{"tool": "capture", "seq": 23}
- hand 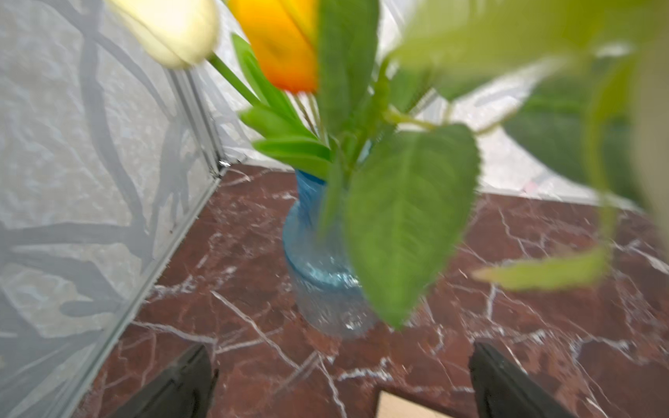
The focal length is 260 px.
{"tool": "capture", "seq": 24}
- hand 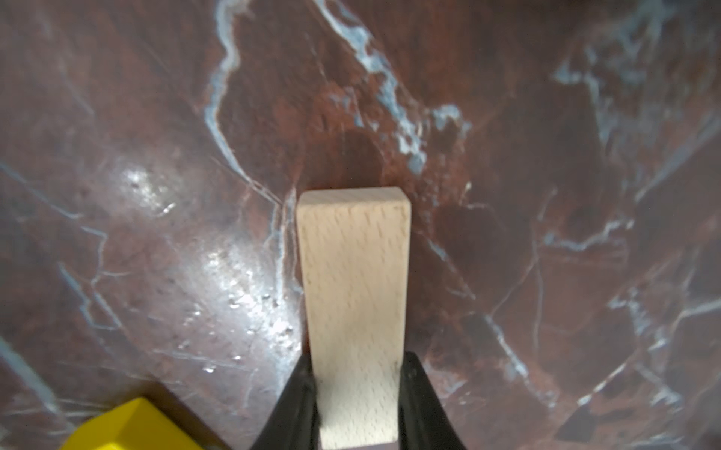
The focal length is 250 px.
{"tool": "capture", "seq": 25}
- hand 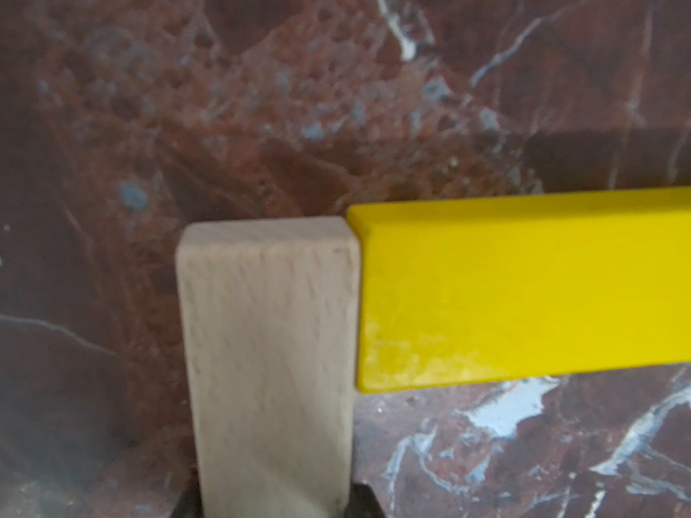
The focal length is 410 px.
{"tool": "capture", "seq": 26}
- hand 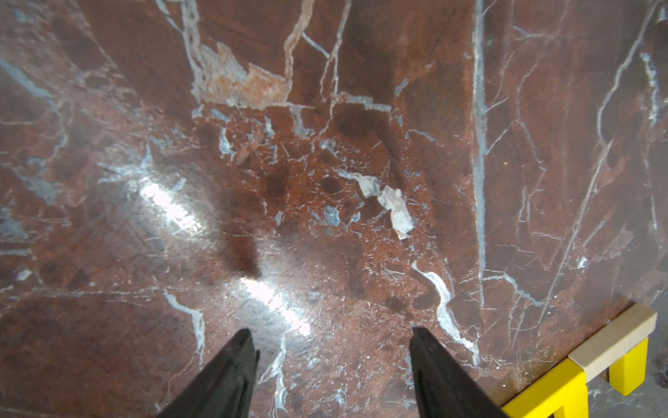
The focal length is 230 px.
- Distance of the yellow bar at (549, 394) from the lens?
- roughly 21.9cm
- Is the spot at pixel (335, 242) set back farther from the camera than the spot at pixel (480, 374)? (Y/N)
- N
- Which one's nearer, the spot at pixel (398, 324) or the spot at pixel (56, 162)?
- the spot at pixel (56, 162)
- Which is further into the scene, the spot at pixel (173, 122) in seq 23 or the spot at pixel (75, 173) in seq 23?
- the spot at pixel (173, 122) in seq 23
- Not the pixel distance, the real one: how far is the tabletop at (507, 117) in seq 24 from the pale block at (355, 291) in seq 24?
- roughly 6.4cm
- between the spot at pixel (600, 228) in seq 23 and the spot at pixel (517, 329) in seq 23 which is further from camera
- the spot at pixel (600, 228) in seq 23
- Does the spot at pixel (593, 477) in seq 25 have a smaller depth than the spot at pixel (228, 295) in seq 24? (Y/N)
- N
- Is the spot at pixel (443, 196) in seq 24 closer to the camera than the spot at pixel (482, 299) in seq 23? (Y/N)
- Y
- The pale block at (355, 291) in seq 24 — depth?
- roughly 7.1cm
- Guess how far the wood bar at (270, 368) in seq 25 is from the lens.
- roughly 6.7cm
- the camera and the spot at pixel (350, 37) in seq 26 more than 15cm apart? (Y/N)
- N
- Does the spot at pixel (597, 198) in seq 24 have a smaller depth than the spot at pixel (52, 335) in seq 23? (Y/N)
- Y
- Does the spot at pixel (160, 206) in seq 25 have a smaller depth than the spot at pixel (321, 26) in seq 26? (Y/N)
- Y
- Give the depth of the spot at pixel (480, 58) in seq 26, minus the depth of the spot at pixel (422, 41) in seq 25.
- 4.1cm
